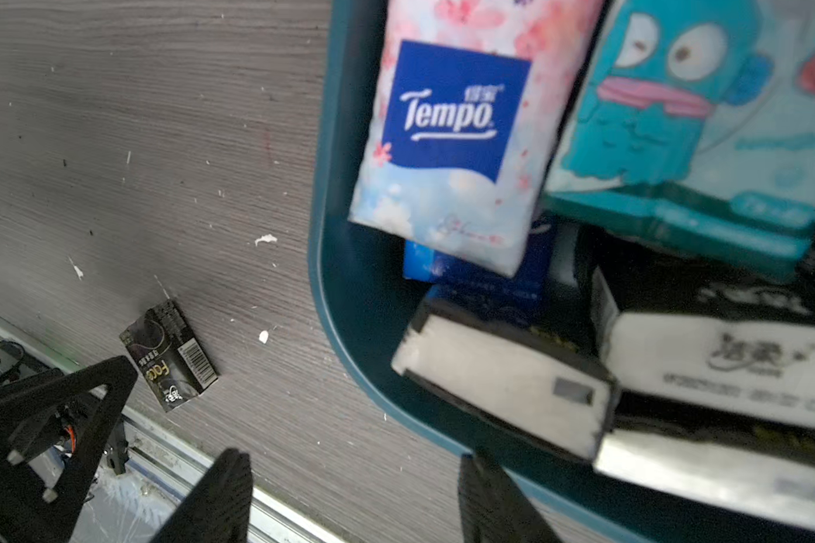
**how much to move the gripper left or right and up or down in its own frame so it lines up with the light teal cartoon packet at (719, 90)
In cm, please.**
6.9 cm right and 7.8 cm up.

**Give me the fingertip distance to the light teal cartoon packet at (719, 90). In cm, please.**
10.6 cm.

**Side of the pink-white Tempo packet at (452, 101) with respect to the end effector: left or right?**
Right.

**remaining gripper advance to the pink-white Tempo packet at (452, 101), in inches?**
1.6 in.

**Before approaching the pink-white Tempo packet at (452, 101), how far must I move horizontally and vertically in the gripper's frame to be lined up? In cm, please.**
2.2 cm right and 7.3 cm up.

